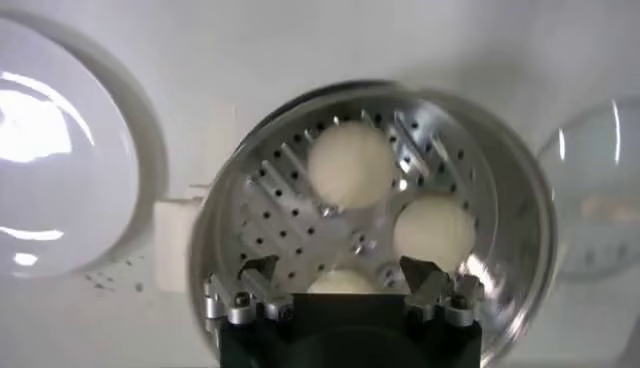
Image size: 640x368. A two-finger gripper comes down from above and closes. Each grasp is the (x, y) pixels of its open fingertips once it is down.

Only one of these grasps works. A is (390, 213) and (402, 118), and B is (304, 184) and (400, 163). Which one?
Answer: B

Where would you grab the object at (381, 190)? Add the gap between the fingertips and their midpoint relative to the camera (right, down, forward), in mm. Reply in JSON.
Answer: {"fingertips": [[307, 190], [395, 135]], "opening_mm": 90, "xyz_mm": [24, -19, 287]}

